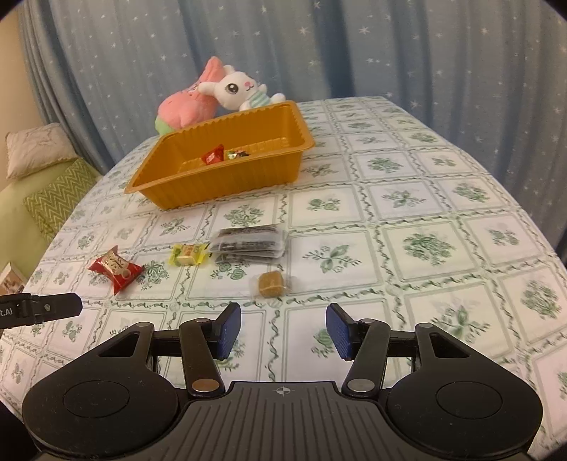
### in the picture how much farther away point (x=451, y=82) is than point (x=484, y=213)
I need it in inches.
13.2 inches.

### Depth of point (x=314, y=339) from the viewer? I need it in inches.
7.6 inches.

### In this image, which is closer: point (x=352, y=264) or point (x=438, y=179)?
Point (x=352, y=264).

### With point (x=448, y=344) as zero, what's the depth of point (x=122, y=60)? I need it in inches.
27.6 inches.

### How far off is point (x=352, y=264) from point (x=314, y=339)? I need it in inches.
3.3 inches.

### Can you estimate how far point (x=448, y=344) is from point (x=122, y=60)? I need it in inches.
51.7 inches.

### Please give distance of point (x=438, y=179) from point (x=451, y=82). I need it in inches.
23.1 inches.

